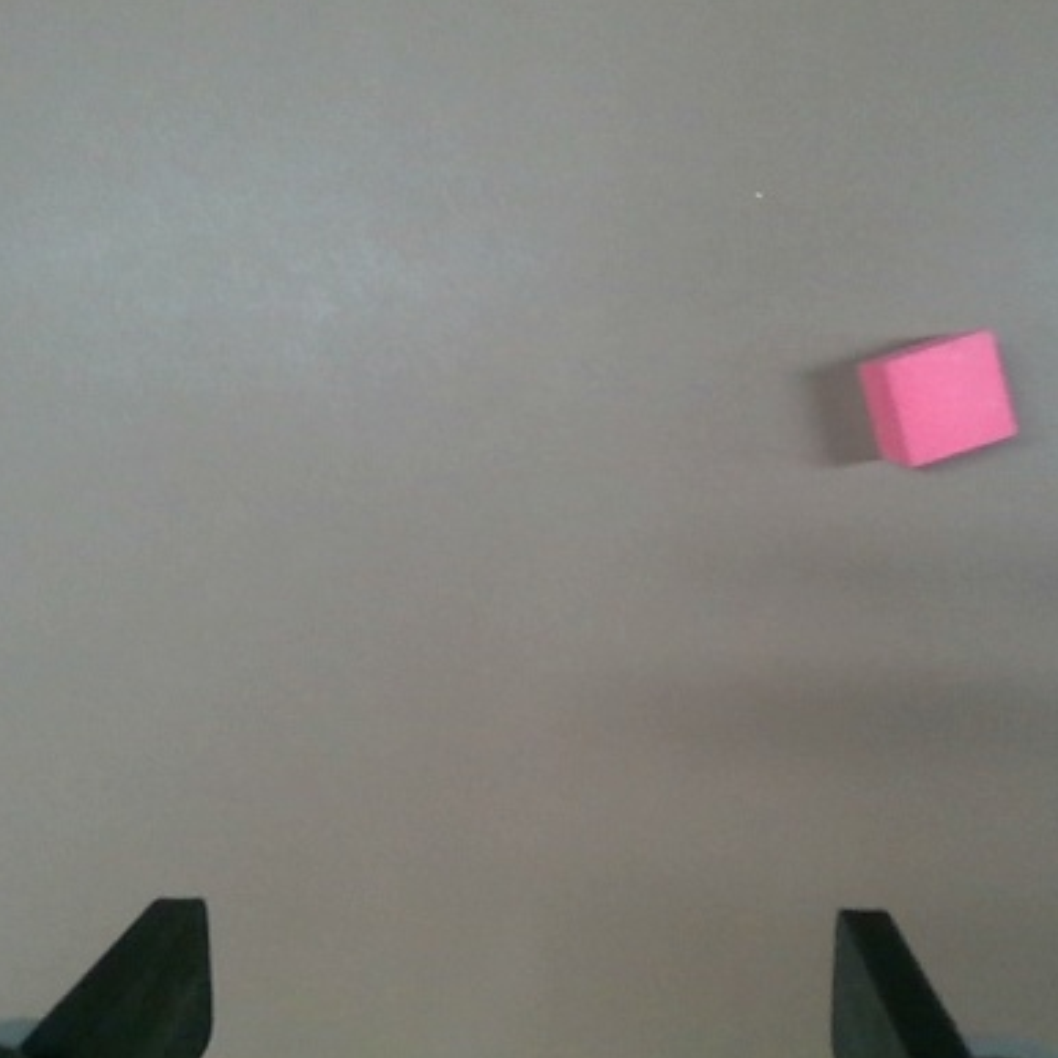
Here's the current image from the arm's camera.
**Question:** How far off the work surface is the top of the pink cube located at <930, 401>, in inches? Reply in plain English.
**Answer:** Measured up from the work surface, the highest point of the pink cube located at <930, 401> is at 2.4 inches.

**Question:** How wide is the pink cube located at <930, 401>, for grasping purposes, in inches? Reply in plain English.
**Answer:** A grasp on the pink cube located at <930, 401> requires a jaw opening of about 2.9 inches.

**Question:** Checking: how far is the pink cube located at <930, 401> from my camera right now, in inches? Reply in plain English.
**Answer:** The depth at the pink cube located at <930, 401> is 22.5 inches.

